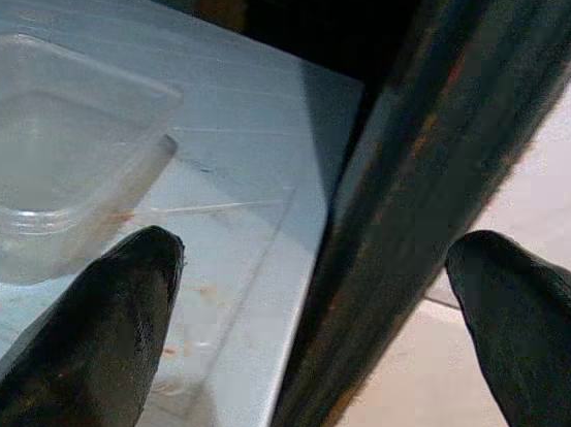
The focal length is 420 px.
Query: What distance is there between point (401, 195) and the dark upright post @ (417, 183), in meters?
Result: 0.011 meters
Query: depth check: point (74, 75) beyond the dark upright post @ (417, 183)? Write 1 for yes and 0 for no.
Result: 1
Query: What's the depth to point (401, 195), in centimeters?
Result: 20.2 centimeters
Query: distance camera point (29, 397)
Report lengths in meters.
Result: 0.052 meters
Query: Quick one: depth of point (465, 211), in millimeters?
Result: 188 millimeters
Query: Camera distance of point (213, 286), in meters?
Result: 0.194 meters
